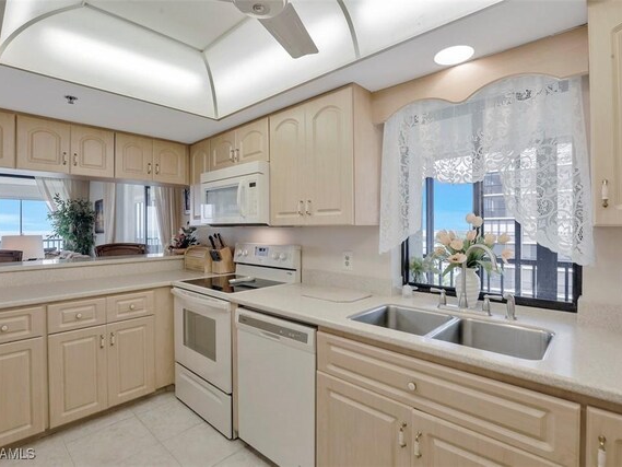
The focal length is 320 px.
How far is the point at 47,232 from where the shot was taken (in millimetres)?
6514

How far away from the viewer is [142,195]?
6.03 m

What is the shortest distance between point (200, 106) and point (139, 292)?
1434 mm

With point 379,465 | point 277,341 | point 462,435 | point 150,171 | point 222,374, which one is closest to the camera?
point 462,435

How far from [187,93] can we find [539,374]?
2.51m

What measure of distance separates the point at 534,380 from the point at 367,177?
4.18ft

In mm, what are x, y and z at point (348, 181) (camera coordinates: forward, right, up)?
(1863, 214, 303)

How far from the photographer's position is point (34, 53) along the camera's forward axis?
168 cm

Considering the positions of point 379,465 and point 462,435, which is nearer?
point 462,435

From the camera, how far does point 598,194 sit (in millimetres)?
1161

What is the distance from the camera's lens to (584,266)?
55.8 inches

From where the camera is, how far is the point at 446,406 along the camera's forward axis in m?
1.16

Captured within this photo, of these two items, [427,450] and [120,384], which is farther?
[120,384]

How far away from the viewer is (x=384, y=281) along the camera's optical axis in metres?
2.05

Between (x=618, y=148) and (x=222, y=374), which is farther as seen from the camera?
(x=222, y=374)

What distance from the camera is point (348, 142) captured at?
1.86 m

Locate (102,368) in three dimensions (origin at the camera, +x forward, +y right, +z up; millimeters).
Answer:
(2155, -1400, -900)

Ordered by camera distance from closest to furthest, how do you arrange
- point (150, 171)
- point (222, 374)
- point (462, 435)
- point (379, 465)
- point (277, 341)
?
1. point (462, 435)
2. point (379, 465)
3. point (277, 341)
4. point (222, 374)
5. point (150, 171)

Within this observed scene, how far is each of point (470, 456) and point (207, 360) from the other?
1597 millimetres

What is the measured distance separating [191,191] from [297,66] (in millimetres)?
1757

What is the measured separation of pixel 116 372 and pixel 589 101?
3013 millimetres

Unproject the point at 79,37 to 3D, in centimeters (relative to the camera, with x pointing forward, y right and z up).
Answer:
(179, -129, 109)

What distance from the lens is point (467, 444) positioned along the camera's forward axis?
1114mm
